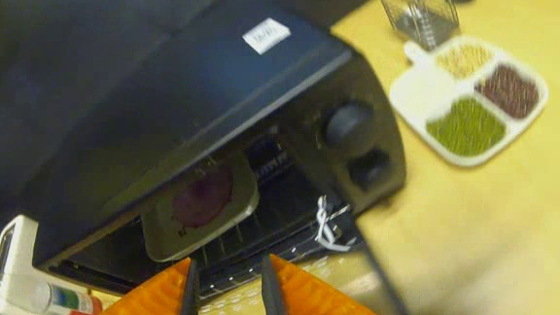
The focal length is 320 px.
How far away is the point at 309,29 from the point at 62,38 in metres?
0.400

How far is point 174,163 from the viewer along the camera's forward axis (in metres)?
0.202

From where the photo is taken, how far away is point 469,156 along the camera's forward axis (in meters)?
0.285

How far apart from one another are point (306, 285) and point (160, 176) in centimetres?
13.2

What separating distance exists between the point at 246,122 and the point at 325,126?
0.050 m

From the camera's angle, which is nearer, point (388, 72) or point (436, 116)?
point (436, 116)

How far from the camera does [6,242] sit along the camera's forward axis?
1.328 ft

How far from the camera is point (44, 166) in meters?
0.497

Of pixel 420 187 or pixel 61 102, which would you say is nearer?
pixel 420 187

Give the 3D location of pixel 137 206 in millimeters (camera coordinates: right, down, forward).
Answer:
(-99, 42, 204)

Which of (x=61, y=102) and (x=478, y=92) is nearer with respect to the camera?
(x=478, y=92)

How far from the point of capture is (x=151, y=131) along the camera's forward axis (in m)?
0.244

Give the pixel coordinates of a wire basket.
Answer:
(417, 1)

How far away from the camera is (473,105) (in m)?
0.307

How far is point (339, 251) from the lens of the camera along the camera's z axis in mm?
293

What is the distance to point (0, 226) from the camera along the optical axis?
50.3 centimetres

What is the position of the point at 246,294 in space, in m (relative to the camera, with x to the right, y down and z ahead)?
(-0.032, 0.180, 0.332)

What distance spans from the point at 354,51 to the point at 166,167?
151 millimetres
